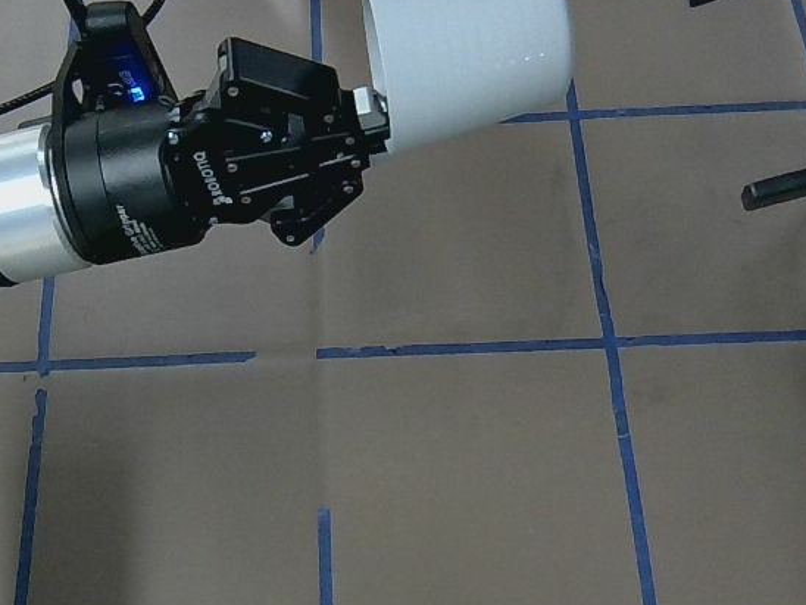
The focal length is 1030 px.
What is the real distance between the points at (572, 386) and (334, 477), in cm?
21.6
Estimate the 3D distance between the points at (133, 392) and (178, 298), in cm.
9.7
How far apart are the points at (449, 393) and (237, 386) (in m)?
0.179
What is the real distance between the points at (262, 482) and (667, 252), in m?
0.410
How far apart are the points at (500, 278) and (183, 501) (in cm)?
33.6
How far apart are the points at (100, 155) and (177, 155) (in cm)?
3.6
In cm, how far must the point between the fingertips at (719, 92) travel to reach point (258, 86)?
19.5
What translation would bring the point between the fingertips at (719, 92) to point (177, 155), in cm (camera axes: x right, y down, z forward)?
-23.2, 1.3, 6.5
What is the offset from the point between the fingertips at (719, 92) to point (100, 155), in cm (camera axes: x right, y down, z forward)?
-26.7, 1.4, 6.0
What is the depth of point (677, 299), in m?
0.888
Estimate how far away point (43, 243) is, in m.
0.501
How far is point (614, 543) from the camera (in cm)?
80.4
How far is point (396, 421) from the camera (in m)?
0.855
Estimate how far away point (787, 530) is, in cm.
80.1
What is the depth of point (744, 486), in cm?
81.4
